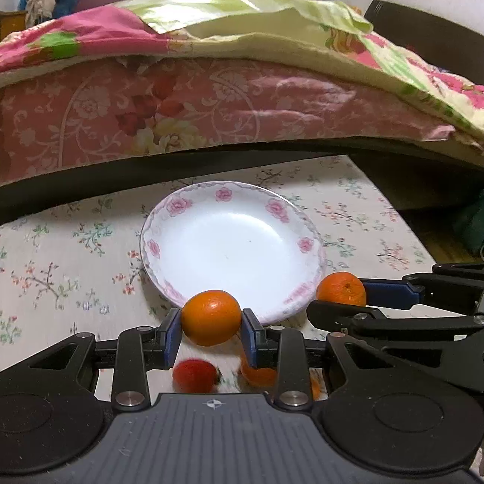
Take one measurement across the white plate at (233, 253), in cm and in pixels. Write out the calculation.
Physical size ≈ 18.0 cm
Edges: (141, 231), (324, 267)
Size in pixels = √((324 − 141)² + (267 − 231)²) = 187 px
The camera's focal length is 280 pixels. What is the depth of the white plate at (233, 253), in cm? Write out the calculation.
Depth = focal length × physical size ÷ size in pixels = 280 × 18.0 ÷ 187 = 27.0 cm
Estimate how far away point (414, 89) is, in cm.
34.3
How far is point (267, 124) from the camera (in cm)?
32.6
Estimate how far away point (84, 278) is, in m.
0.26
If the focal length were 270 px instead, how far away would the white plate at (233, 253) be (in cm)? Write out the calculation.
Depth = focal length × physical size ÷ size in pixels = 270 × 18.0 ÷ 187 = 26.0 cm
